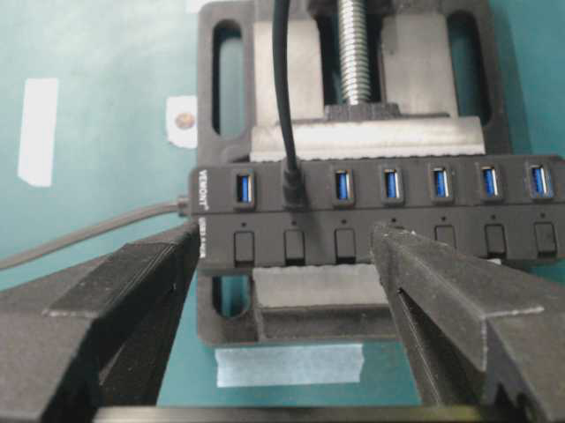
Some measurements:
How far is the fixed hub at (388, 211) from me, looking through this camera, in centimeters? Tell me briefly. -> Around 23.9 centimeters.
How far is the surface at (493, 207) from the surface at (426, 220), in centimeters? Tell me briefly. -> roughly 2.9 centimeters
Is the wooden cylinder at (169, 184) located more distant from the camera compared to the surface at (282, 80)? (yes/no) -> I don't see any wooden cylinder in this image.
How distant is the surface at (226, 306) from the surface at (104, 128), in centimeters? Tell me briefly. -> About 11.9 centimeters.
